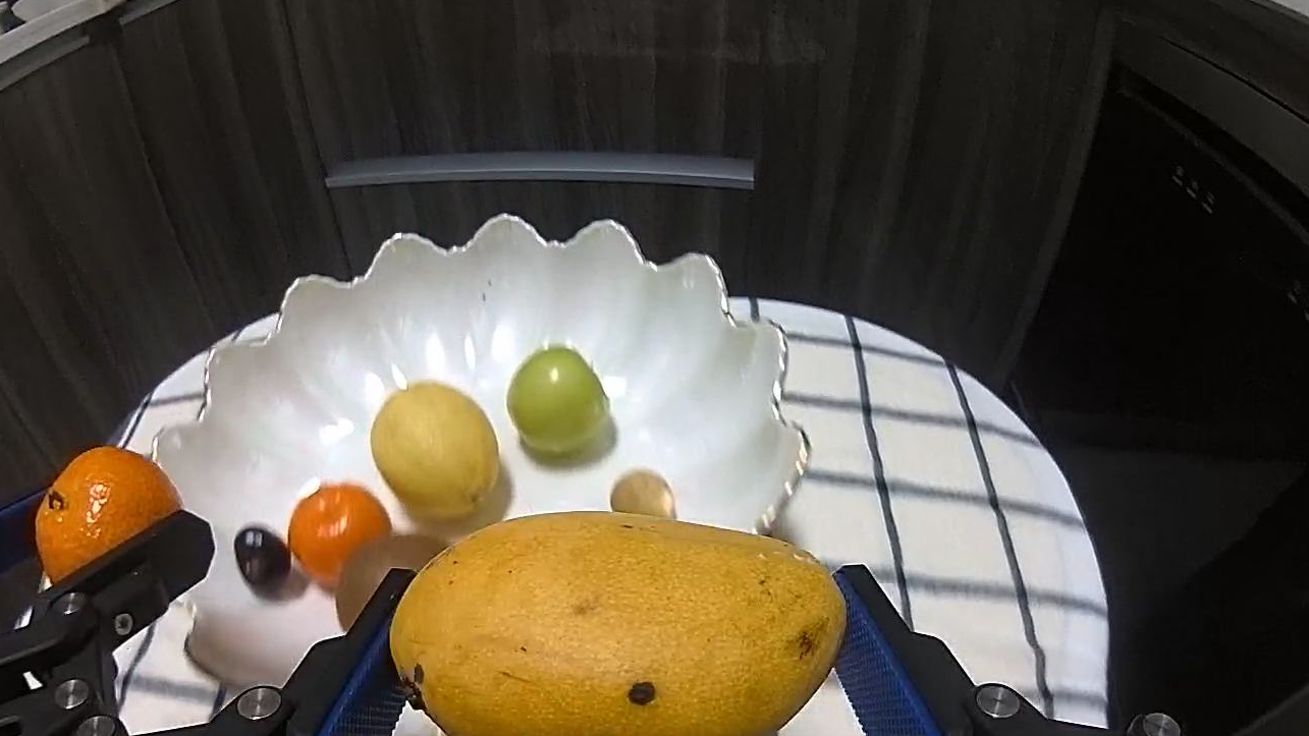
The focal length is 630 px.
What gripper opening do I need for the green fruit located at column 556, row 395?
4.3 cm

Straight-line distance, the green fruit located at column 556, row 395 to the lemon located at column 432, row 436?
5.9 cm

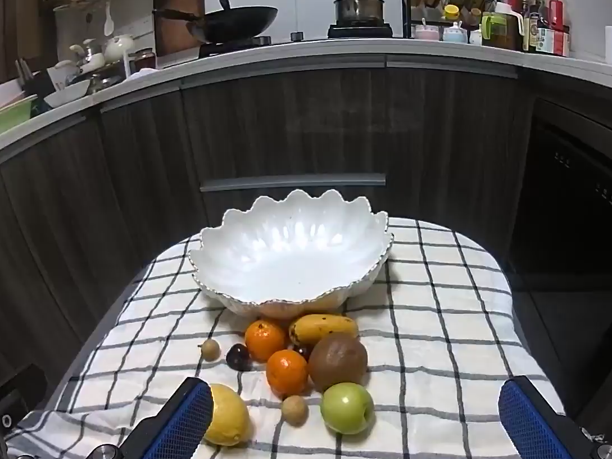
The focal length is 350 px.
What gripper opening do I need for the apple?
4.8 cm

Straight-line distance, the lemon located at column 230, row 427 to the brown kiwi located at column 339, row 358?
12.3 cm

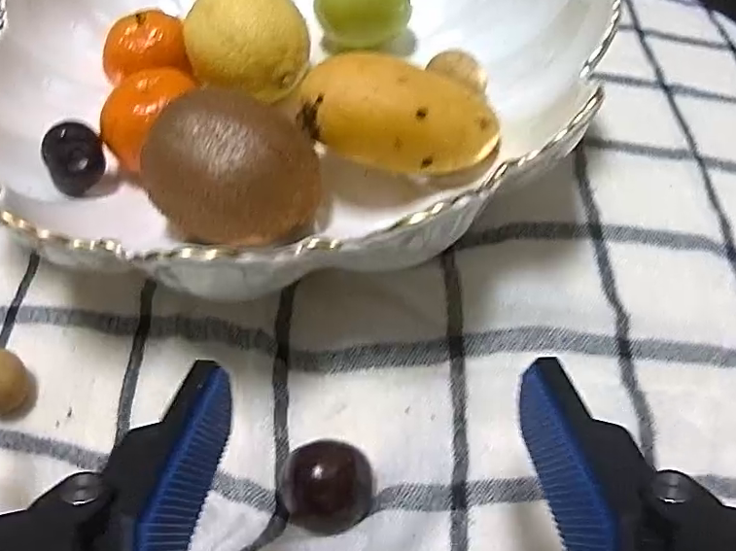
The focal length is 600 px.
What gripper opening do I need for the yellow mango?
3.8 cm

Straight-line distance, the white black-checked cloth located at column 702, row 264 to the lemon located at column 248, row 36?
20.6 cm

